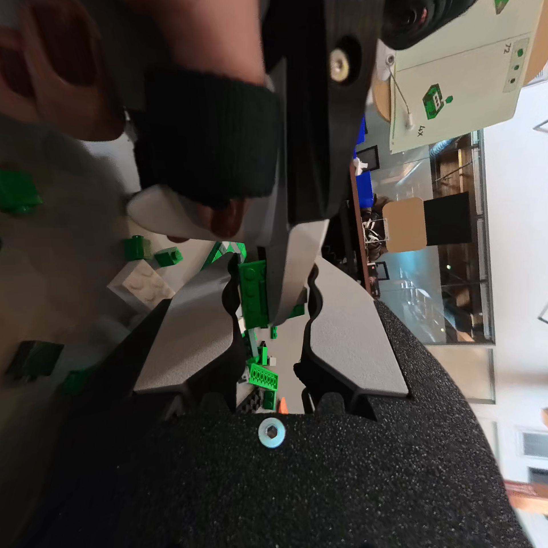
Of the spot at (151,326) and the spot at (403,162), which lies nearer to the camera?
The spot at (151,326).
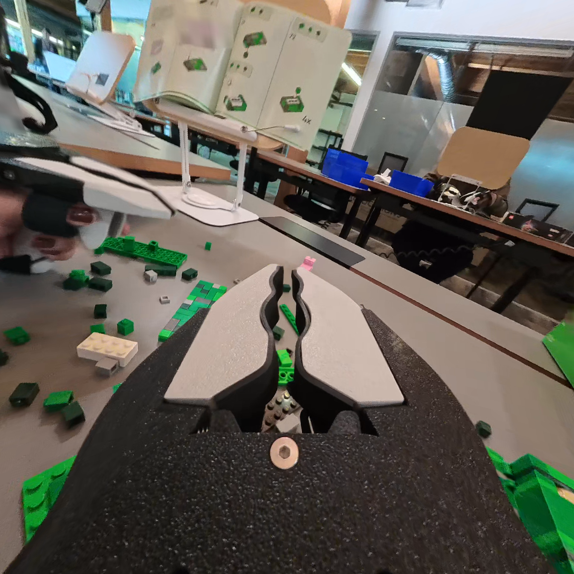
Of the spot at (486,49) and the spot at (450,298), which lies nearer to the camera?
The spot at (450,298).
